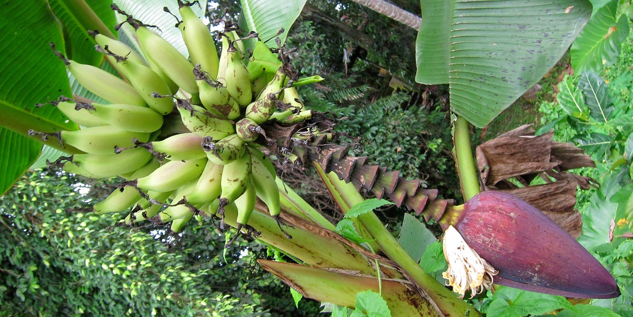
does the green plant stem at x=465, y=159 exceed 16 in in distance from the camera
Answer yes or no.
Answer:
Yes
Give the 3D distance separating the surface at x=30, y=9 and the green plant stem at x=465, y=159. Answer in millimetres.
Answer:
751 mm
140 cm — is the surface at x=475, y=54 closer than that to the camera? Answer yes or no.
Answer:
Yes
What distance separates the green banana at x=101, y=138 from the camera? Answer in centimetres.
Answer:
54.8 cm
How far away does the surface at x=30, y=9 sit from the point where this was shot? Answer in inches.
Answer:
24.0 in
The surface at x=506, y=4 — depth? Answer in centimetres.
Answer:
71.0 cm
